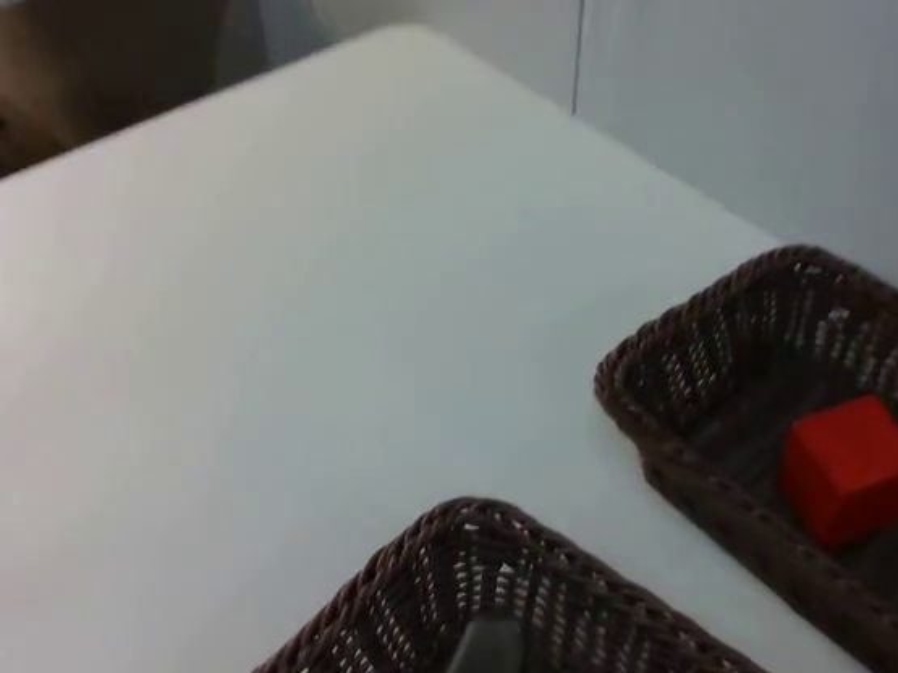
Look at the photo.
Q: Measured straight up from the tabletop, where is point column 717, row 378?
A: 0.026 metres
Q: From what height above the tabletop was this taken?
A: 0.448 metres
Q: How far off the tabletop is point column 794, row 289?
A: 0.057 metres
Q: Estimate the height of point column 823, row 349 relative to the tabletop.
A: 0.027 metres
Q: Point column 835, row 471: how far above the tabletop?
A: 0.069 metres
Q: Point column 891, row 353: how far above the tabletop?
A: 0.046 metres
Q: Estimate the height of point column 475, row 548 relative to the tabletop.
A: 0.050 metres
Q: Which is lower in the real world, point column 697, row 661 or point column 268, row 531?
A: point column 268, row 531
